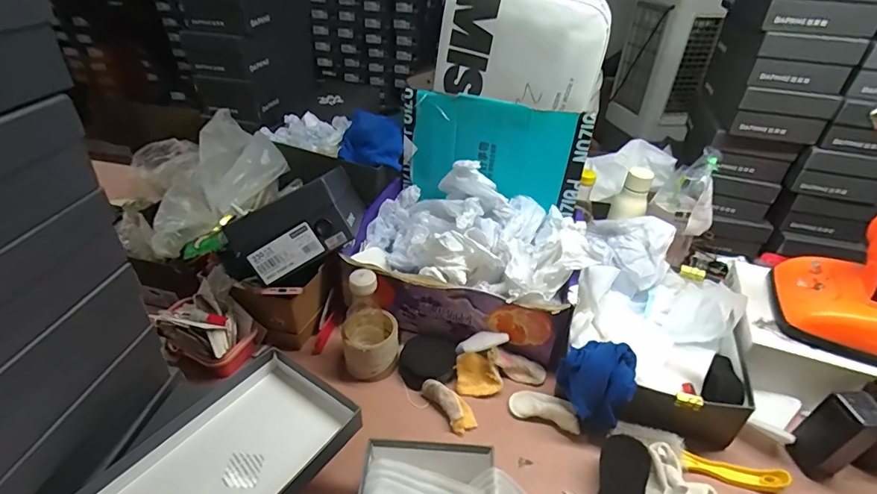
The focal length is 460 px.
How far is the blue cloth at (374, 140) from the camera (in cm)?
97.0
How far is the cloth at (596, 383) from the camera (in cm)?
67.9
